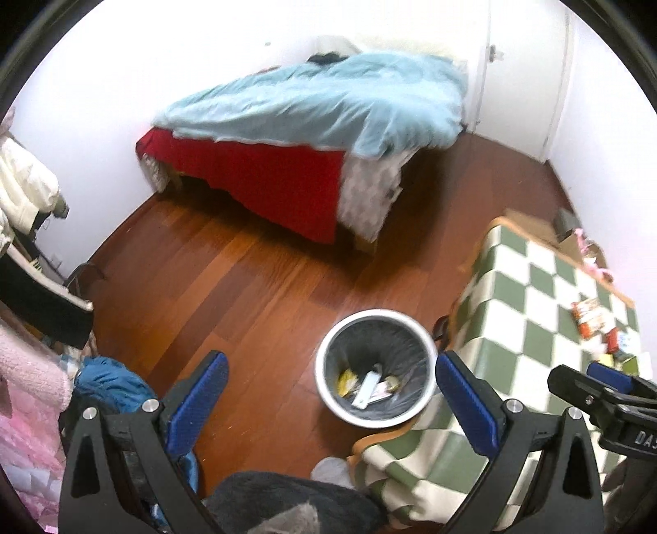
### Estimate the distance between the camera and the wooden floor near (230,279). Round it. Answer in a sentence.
The estimated depth of the wooden floor near (230,279) from the camera is 92 centimeters.

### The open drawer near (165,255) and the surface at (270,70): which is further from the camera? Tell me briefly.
The camera can't see the open drawer from here.

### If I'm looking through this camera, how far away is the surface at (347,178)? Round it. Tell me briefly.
The surface at (347,178) sits 68 centimeters from the camera.

